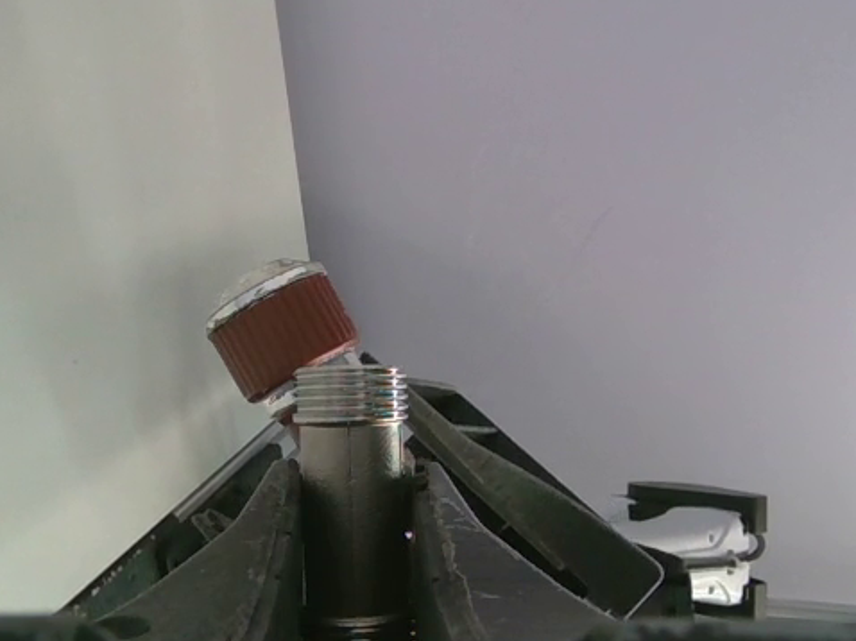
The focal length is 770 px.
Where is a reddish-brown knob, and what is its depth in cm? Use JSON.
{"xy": [282, 330], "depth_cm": 21.8}
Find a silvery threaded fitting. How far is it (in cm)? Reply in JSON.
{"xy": [351, 505], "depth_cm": 13.0}
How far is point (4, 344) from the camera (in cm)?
42.8
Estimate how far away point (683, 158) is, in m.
0.730
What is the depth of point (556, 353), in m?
0.831
